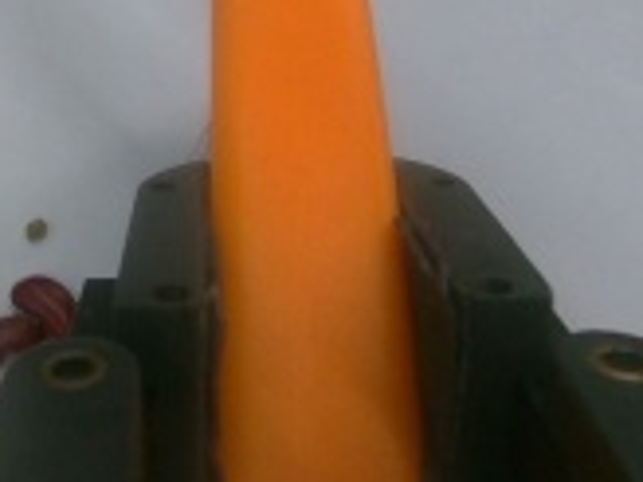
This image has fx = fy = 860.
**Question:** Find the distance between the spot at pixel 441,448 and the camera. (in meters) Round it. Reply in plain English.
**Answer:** From the viewpoint of this photo, the spot at pixel 441,448 is 0.08 m away.

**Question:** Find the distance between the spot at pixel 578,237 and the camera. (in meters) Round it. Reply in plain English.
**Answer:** From the viewpoint of this photo, the spot at pixel 578,237 is 0.21 m away.

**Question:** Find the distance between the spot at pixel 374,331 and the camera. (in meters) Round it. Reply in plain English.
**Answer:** From the viewpoint of this photo, the spot at pixel 374,331 is 0.08 m away.

